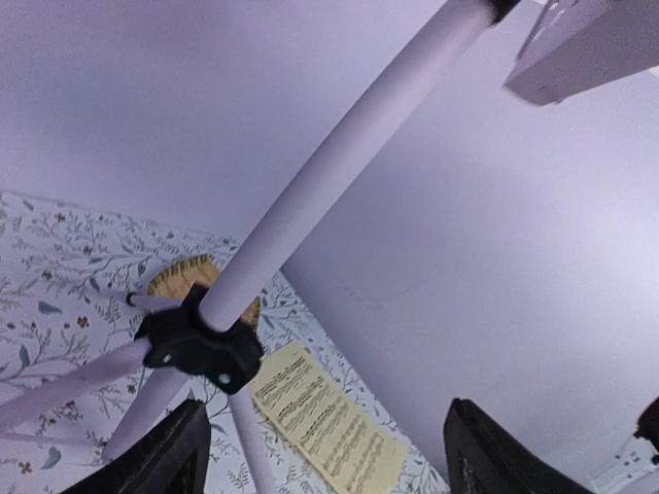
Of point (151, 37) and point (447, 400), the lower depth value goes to point (151, 37).
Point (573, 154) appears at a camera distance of 562 mm.
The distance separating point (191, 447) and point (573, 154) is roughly 748 mm.
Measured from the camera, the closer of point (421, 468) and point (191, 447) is point (191, 447).
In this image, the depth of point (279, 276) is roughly 792 mm.
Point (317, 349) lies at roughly 657 mm from the camera.
